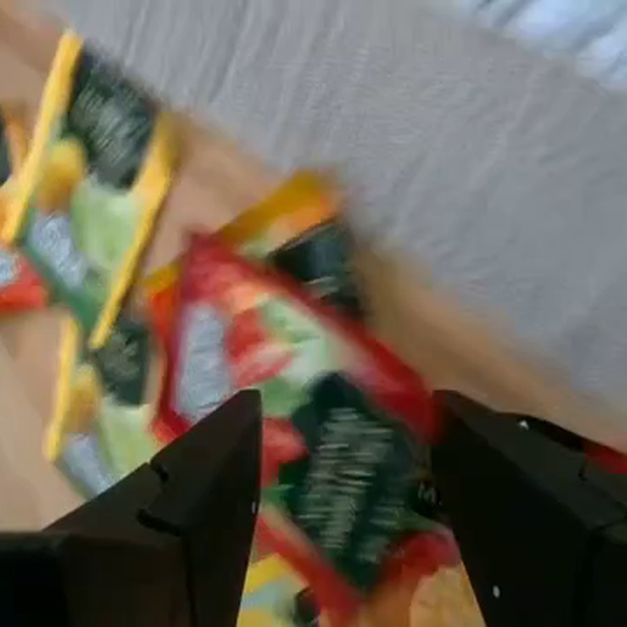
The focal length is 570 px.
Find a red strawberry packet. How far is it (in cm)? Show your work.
Pixel: (263, 340)
Edges: (178, 286), (412, 539)
Size in the image = √((412 − 178)² + (539 − 286)²) = 345 px
True size ≈ 8.2 cm
Depth = focal length × true size ÷ size in the image = 570 × 8.2 ÷ 345 = 13.5 cm
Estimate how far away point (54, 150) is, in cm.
18.7
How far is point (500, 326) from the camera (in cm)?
10.2
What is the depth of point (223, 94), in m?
0.14
